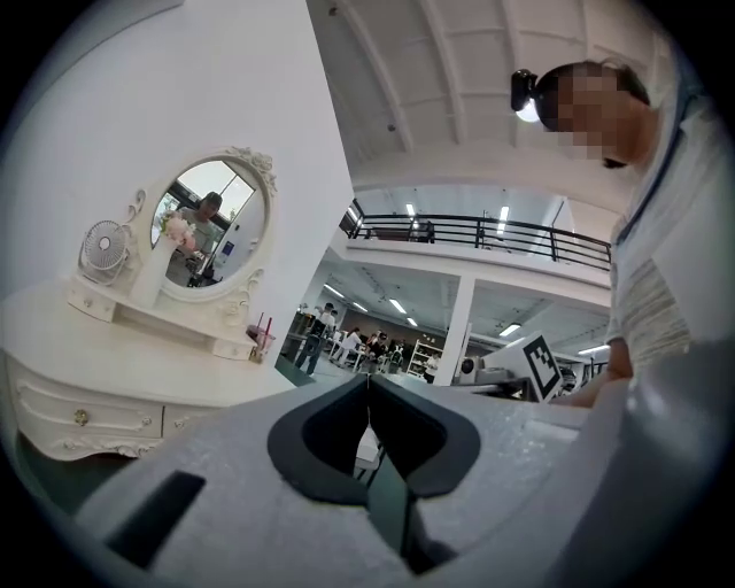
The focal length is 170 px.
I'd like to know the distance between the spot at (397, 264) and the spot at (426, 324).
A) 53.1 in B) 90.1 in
B
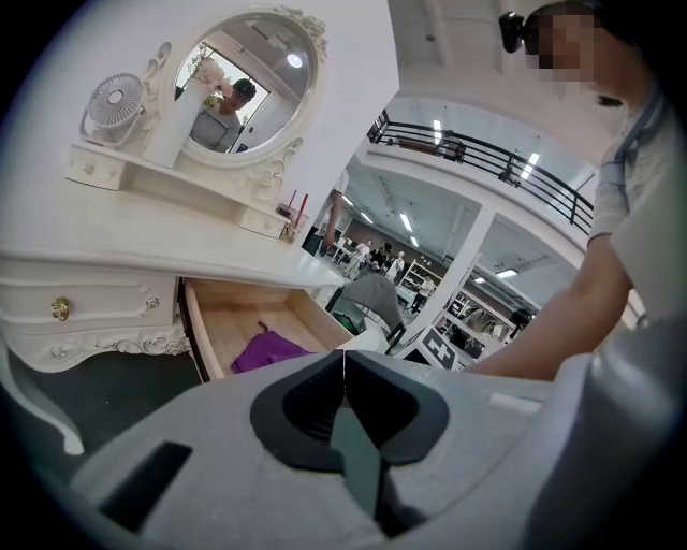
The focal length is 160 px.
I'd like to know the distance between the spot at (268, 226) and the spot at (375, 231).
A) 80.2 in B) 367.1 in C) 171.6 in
C
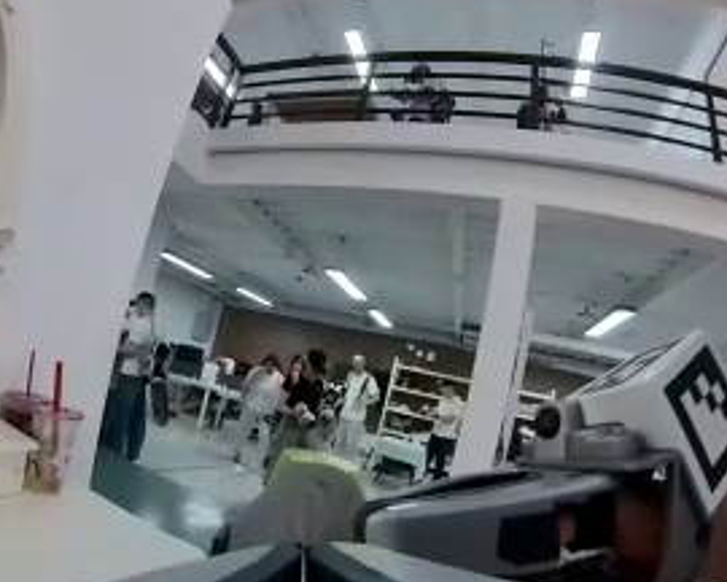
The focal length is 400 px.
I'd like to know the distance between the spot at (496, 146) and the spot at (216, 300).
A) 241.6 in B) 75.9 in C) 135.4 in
C
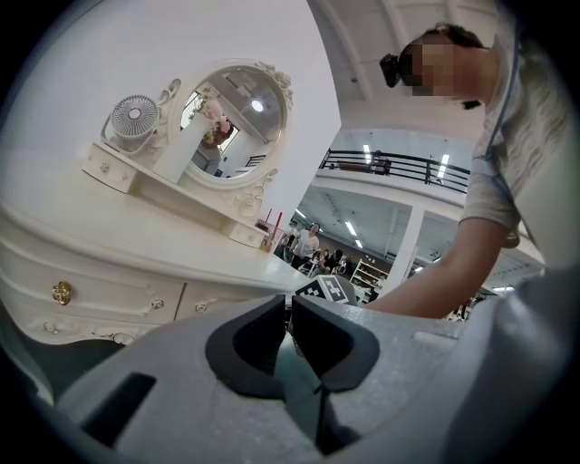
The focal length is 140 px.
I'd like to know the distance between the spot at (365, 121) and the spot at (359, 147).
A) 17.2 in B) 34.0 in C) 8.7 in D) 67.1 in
B
